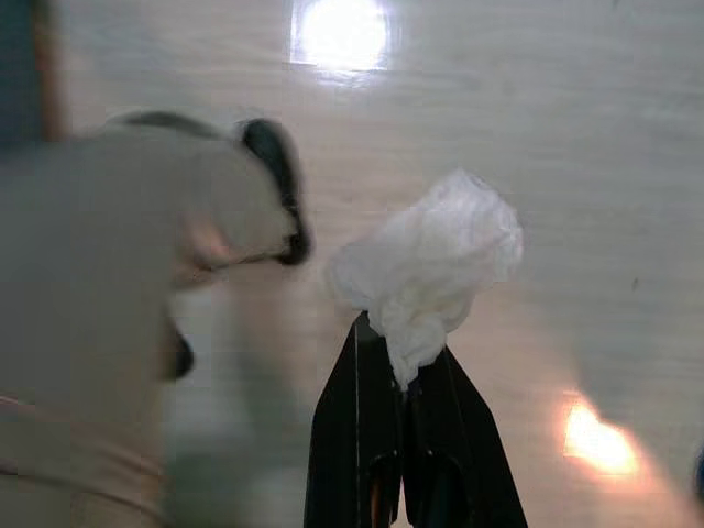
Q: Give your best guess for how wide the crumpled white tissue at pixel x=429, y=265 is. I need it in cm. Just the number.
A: 2.6
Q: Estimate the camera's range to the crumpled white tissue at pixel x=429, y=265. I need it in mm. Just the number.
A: 88
